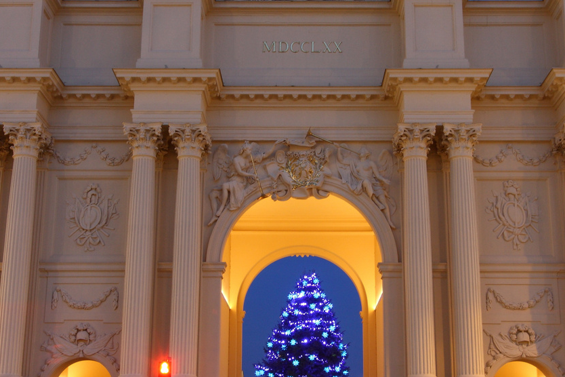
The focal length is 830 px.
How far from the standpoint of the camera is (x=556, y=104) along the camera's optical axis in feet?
90.3

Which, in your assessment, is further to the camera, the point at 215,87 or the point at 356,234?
the point at 356,234

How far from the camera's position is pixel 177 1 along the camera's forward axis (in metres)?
27.6

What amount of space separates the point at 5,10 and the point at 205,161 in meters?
8.20

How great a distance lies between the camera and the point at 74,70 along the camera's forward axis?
28.5 meters

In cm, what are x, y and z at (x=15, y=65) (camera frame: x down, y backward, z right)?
(-391, -2707, -853)

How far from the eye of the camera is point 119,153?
91.5ft

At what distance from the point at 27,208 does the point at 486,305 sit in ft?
48.4

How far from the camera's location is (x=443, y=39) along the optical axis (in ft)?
88.7

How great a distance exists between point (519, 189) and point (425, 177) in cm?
355

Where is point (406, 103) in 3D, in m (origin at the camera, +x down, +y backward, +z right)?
(-2.68, -26.39, 3.93)

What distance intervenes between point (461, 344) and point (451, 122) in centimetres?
691

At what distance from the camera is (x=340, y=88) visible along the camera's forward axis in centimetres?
2699

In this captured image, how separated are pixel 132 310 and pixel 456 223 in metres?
10.2

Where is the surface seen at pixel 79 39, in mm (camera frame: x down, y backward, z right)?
(-5052, -28858, -6906)

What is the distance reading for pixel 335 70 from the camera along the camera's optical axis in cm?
2817

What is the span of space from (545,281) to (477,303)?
3098 millimetres

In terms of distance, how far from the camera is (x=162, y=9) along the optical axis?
2759cm

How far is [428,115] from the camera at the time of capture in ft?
86.1

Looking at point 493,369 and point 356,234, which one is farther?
point 356,234
